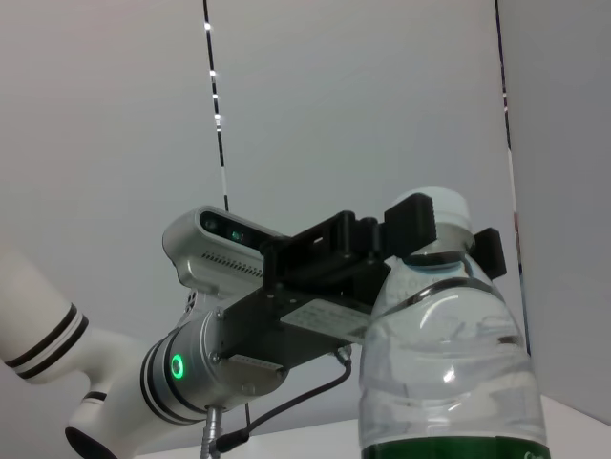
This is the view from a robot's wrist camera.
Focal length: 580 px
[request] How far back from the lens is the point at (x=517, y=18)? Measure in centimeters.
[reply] approx. 78.0 centimeters
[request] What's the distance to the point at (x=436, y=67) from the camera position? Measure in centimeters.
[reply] approx. 79.5 centimeters
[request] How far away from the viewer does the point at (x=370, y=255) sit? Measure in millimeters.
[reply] approx. 254 millimeters
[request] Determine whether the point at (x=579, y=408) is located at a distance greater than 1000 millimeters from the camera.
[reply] no
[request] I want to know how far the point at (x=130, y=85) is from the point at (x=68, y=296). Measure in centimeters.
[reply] approx. 27.3 centimeters
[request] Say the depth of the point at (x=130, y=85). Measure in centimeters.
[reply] approx. 72.6 centimeters
